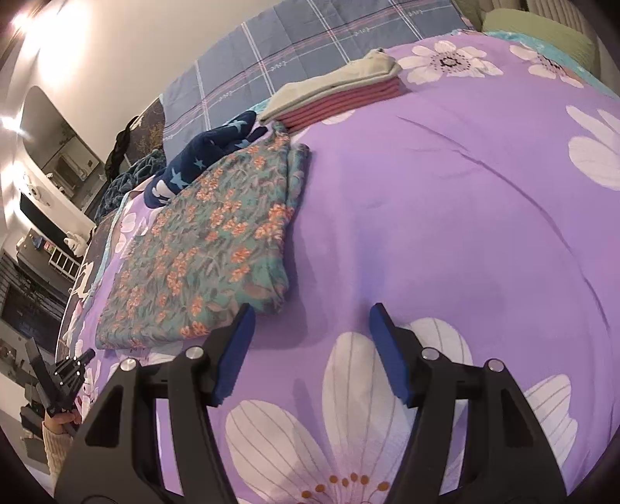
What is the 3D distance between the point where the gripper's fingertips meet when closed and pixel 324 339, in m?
0.02

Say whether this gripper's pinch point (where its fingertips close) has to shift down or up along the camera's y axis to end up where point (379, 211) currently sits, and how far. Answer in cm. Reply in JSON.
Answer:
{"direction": "up", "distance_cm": 6.1}

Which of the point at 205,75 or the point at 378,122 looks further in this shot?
the point at 205,75

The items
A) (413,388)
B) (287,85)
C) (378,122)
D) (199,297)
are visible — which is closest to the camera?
(413,388)

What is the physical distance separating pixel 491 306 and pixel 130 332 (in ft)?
1.21

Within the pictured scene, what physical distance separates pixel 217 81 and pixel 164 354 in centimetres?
107.2

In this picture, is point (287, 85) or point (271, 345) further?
point (287, 85)

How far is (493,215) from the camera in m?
0.11

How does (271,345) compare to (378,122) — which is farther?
(378,122)

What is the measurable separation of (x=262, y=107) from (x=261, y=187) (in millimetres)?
689

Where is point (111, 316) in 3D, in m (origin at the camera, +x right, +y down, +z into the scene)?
(-0.346, 0.124, 0.293)

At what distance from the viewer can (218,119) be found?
2.766 feet

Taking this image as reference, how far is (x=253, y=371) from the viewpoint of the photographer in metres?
0.15

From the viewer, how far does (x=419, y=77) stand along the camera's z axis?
357mm

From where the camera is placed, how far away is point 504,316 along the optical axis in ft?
0.27

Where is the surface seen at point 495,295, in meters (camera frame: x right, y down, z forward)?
(0.092, 0.025, 0.091)

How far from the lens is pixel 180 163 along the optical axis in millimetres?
428

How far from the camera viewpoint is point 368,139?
0.22 meters

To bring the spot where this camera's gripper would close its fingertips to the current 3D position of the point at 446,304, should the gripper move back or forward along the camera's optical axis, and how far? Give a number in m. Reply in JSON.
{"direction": "back", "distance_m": 0.023}

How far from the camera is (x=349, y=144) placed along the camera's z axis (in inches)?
8.91

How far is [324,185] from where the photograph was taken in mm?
211

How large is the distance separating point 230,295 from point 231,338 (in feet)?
0.29

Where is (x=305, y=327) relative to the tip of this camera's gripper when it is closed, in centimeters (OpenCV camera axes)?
(-0.5, 1.7, 2.0)

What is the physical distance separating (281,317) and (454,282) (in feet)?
0.38

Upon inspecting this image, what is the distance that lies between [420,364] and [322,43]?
1.03m

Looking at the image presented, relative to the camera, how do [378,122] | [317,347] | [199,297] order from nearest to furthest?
1. [317,347]
2. [199,297]
3. [378,122]

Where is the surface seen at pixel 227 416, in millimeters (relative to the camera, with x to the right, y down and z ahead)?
(-61, 126, 135)
